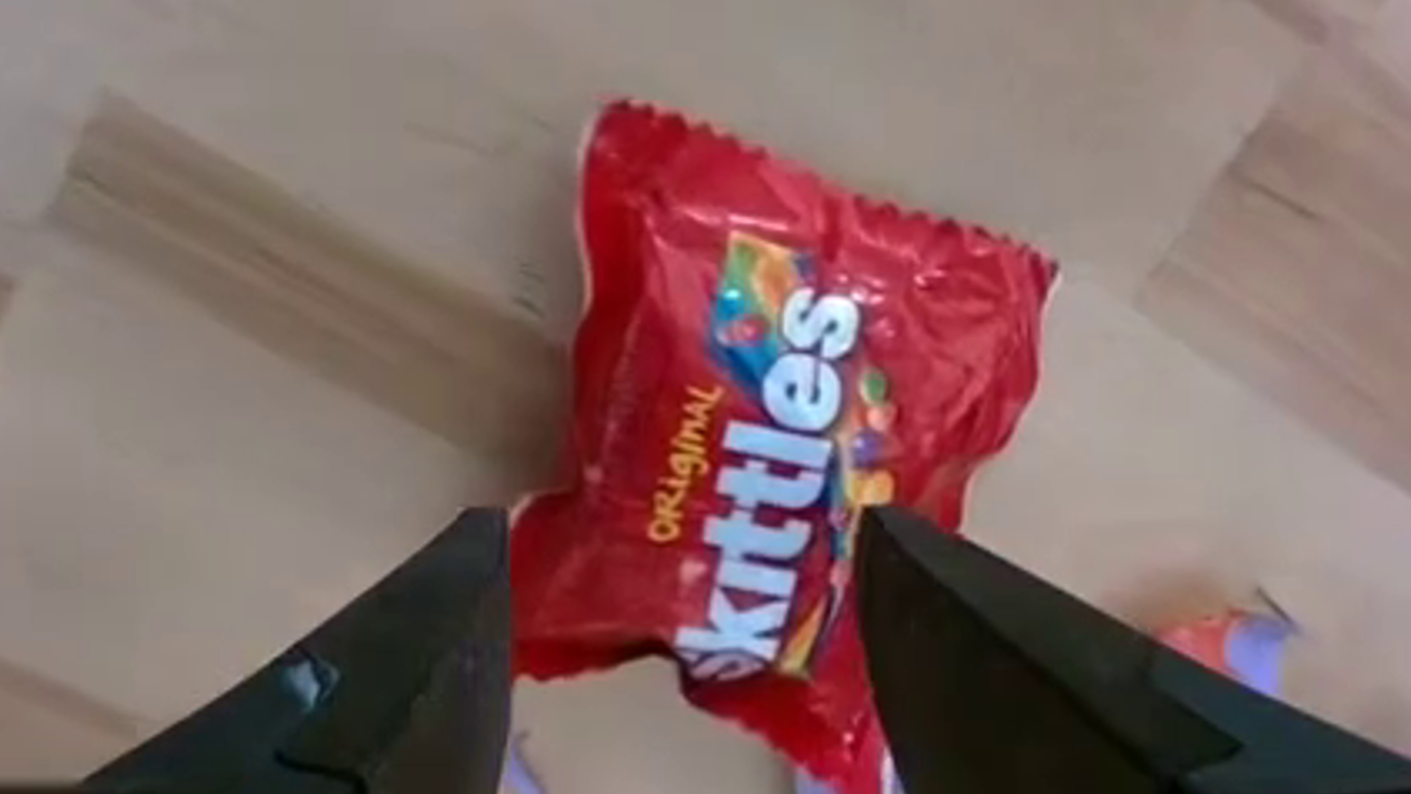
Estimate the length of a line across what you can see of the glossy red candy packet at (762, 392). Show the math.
Physical size ≈ 6.1 cm
Endpoints: (667, 655), (837, 188)
Size in the image = √((837 - 667)² + (655 - 188)²) = 497 px
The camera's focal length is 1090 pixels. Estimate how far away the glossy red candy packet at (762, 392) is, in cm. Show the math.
Depth = focal length × physical size / size in the image = 1090 × 6.1 / 497 = 13.4 cm
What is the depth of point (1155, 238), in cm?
14.8
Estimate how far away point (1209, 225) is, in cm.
14.8
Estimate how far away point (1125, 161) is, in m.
0.145
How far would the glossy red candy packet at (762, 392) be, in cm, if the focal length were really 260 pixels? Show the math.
Depth = focal length × physical size / size in the image = 260 × 6.1 / 497 = 3.2 cm
